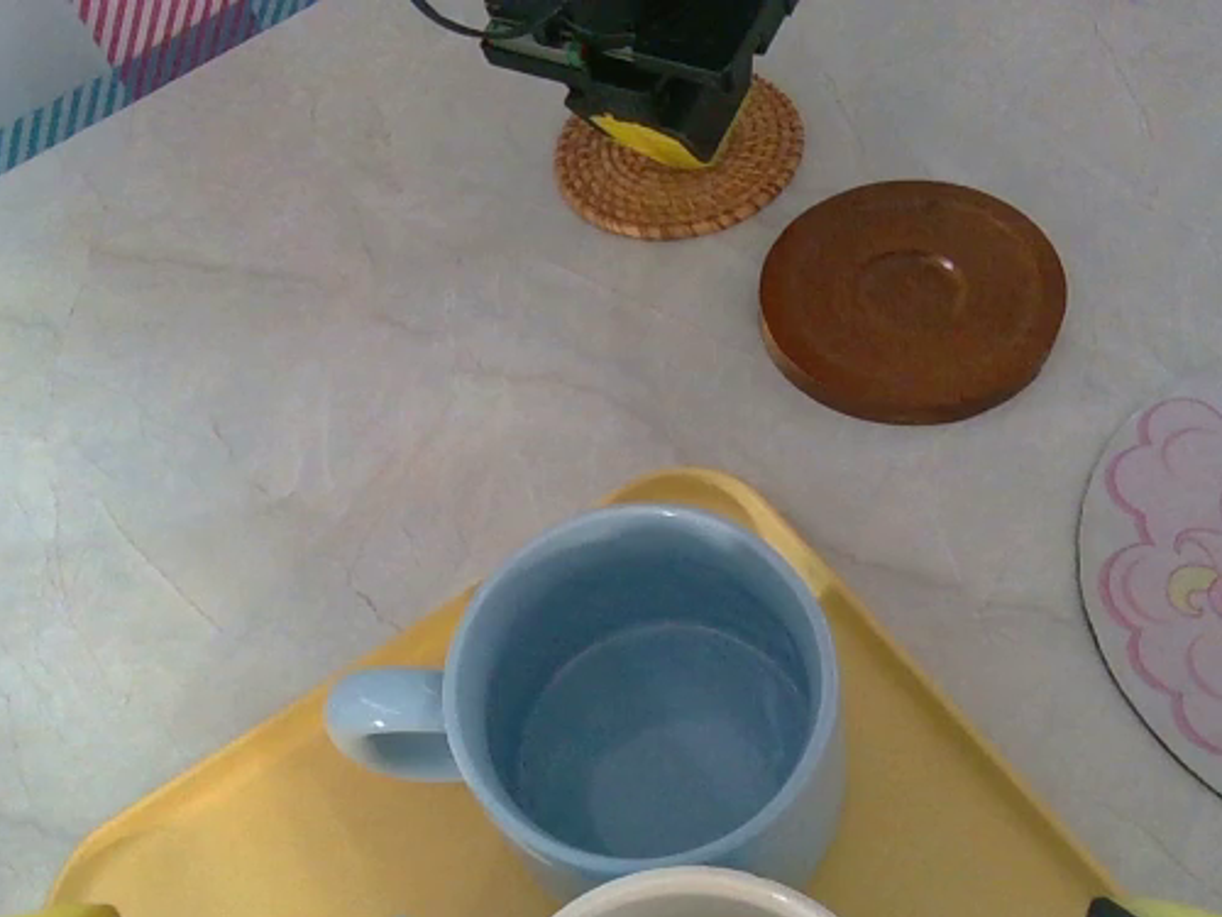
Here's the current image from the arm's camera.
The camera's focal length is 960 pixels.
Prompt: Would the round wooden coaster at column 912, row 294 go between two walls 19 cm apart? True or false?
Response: true

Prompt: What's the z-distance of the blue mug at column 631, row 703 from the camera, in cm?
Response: It's 30.1 cm away.

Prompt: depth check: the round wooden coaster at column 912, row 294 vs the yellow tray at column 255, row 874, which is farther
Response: The round wooden coaster is deeper.

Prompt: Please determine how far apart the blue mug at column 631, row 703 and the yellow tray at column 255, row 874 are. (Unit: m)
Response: 0.130 m

